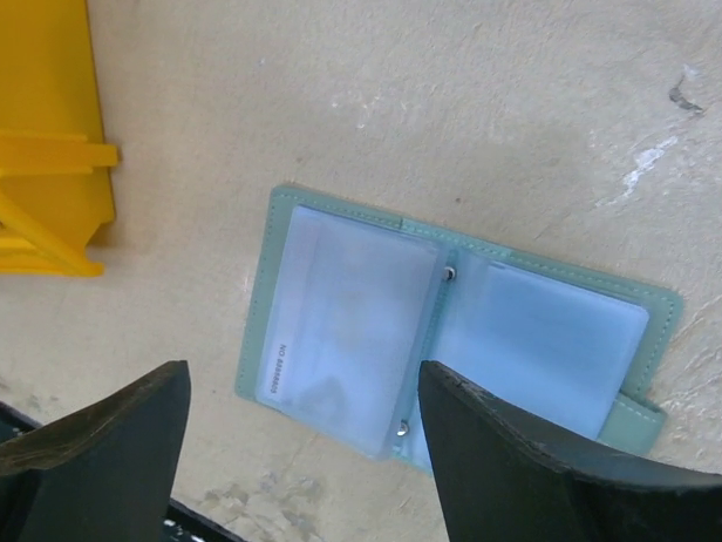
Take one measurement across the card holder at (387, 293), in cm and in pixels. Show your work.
Real size ≈ 16.8 cm
Opposite edges: (252, 300), (662, 413)
Size in the image = √((662 - 252)² + (413 - 300)²) = 425 px
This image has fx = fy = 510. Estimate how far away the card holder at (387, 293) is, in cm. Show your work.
Distance from the camera = focal length × real size / size in the image = 510 × 16.8 / 425 = 20.2 cm
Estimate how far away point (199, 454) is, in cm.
27.8
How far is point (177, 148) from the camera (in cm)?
24.1
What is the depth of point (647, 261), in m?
0.175
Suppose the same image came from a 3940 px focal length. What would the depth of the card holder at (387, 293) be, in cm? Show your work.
Distance from the camera = focal length × real size / size in the image = 3940 × 16.8 / 425 = 155.7 cm
